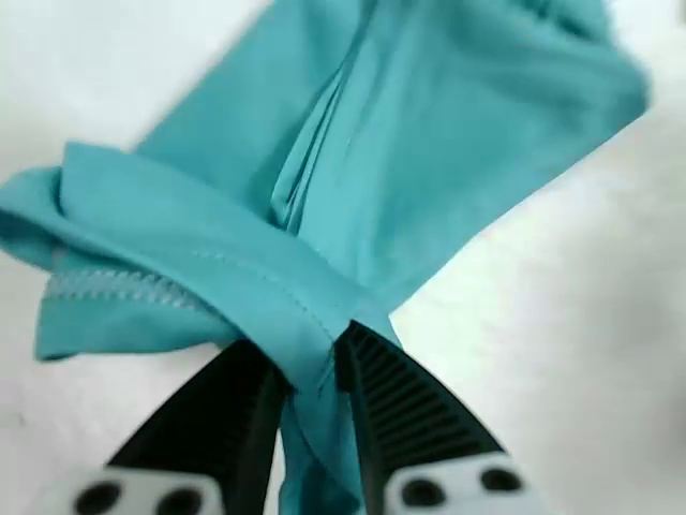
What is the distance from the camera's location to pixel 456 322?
0.224 metres

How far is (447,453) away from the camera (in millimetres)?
82

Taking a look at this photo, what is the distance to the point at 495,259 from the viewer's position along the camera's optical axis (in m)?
0.214

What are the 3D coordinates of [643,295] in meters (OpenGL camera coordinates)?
(0.133, -0.017, -0.215)

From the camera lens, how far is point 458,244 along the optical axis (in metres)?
0.205

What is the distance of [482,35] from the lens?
0.182 metres

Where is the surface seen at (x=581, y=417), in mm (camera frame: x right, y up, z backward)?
(116, -78, -236)

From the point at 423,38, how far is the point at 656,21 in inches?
3.43

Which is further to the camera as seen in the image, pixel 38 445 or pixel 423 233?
pixel 38 445

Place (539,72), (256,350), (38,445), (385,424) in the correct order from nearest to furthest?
(385,424) → (256,350) → (539,72) → (38,445)

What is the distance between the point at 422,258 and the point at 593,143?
0.081 m

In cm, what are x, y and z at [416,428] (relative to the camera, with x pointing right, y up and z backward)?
(1.3, -3.1, -8.8)

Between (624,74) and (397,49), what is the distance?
0.087 metres

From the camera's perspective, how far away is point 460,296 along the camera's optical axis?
0.220 metres

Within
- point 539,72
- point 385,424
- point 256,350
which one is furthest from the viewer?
point 539,72

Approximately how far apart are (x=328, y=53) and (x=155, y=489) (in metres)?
0.163

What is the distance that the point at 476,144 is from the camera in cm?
19.5

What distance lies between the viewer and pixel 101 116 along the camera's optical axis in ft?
0.668

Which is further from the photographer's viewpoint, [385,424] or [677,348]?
[677,348]

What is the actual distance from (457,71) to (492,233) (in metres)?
0.069

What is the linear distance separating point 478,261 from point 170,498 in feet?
0.557

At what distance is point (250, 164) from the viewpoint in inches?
7.84

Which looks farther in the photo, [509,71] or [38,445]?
[38,445]
